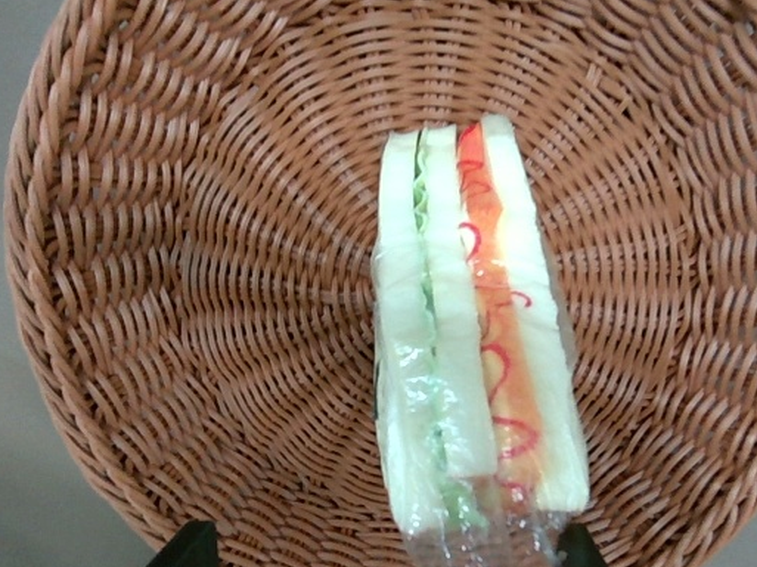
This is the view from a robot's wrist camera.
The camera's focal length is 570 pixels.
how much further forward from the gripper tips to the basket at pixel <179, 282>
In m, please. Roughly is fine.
around 0.10 meters

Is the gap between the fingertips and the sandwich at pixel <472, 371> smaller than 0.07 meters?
yes

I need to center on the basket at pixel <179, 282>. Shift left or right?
left

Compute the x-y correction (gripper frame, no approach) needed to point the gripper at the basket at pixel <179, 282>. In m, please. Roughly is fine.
0.10 meters left, 0.07 meters up

